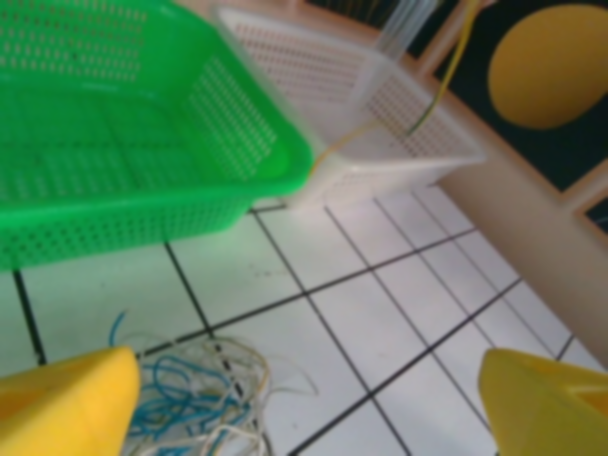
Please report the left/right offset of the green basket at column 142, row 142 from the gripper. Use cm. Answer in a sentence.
I need to move sideways to line up with the green basket at column 142, row 142, and the move is 15.6 cm left.
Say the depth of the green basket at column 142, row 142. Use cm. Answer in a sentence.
Looking through the camera, the green basket at column 142, row 142 is about 35.9 cm away.
